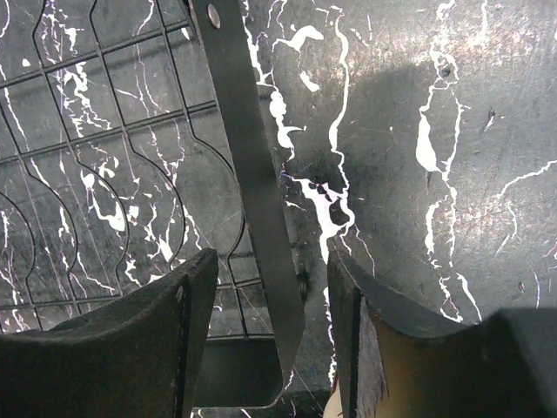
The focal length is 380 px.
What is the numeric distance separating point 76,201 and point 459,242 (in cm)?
22.6

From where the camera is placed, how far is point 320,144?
19.0 cm

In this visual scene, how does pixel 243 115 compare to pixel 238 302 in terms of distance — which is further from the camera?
pixel 238 302

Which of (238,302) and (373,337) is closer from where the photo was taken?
(373,337)

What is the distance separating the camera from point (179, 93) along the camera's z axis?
7.95 inches

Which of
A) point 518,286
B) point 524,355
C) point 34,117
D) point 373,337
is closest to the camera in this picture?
point 524,355

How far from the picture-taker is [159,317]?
0.271ft

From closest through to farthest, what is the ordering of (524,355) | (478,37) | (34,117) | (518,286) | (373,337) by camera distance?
(524,355)
(373,337)
(478,37)
(518,286)
(34,117)

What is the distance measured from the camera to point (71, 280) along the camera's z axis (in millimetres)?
261

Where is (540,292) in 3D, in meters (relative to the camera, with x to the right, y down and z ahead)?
(0.131, 0.042, 0.183)

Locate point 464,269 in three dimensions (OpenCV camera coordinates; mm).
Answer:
(95, 31, 190)

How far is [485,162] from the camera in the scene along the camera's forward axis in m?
0.173

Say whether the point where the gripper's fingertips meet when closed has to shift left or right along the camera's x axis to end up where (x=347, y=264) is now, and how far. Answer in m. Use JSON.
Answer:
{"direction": "right", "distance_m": 0.026}

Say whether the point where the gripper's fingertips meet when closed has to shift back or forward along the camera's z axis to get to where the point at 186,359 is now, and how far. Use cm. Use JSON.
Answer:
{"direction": "back", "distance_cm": 4.8}

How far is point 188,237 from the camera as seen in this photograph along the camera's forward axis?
0.744ft

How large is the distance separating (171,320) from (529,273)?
6.95 inches

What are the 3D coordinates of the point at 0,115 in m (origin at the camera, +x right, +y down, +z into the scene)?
(-0.171, -0.058, 0.236)

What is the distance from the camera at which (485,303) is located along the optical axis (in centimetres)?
19.2

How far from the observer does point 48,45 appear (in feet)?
0.701

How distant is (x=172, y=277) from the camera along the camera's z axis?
4.32 inches

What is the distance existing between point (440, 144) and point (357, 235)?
6.1 centimetres

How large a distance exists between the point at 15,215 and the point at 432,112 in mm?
267

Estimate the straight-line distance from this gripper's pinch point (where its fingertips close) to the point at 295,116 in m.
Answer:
0.078

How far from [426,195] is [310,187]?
5.9 centimetres

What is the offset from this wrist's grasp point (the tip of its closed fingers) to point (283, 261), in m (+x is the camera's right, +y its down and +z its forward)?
(0.006, 0.008, 0.046)

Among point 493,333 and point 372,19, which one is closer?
point 493,333

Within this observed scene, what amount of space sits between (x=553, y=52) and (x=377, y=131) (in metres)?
0.078
